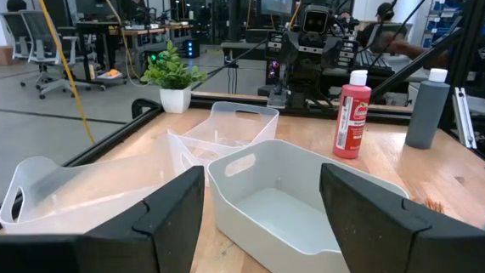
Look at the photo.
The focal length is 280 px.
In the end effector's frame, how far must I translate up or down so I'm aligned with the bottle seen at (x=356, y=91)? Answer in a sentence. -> It's 5.2 cm down.
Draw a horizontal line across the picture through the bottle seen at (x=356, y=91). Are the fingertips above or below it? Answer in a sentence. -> The fingertips appear below the bottle seen at (x=356, y=91) in the picture.
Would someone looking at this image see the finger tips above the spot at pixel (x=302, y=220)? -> Yes.
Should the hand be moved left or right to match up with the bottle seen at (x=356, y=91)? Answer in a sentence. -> I'd say right.
